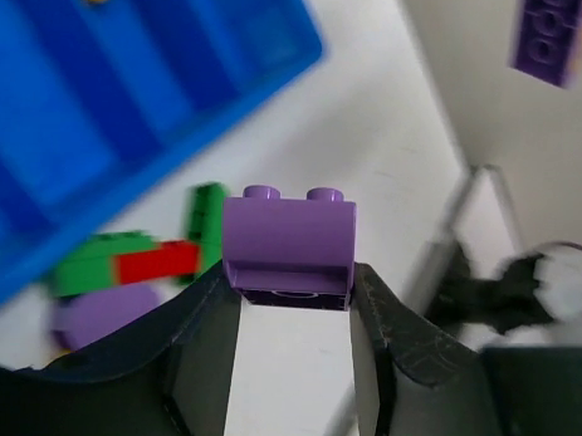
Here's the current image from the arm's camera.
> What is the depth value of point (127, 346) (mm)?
Point (127, 346) sits about 84 mm away.
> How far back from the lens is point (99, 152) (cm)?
Close to 33.4 cm.
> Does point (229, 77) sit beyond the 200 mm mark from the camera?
Yes.
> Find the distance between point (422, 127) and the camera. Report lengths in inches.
Estimated at 27.1 in.
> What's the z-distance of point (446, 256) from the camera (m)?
It's roughly 0.680 m from the lens.
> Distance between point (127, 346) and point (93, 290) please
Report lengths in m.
approx 0.230 m
